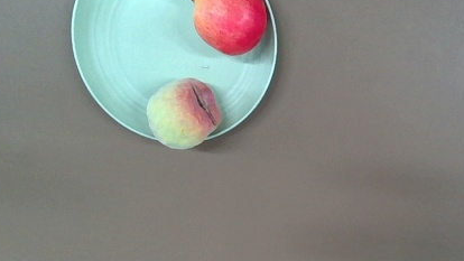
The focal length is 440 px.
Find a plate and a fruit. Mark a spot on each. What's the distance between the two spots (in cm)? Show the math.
Plate: pixel (137, 43), depth ≈ 49.5 cm
Fruit: pixel (229, 8), depth ≈ 42.9 cm
Difference across the image ≈ 11.6 cm
Depth difference = 49.5 - 42.9 = 6.6 cm
Straight-line distance = sqrt(difference across the image^2 + depth difference^2) = sqrt(11.6^2 + 6.6^2) = 13.3 cm
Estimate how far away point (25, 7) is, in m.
0.485
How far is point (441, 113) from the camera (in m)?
0.537
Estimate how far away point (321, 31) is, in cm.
50.8
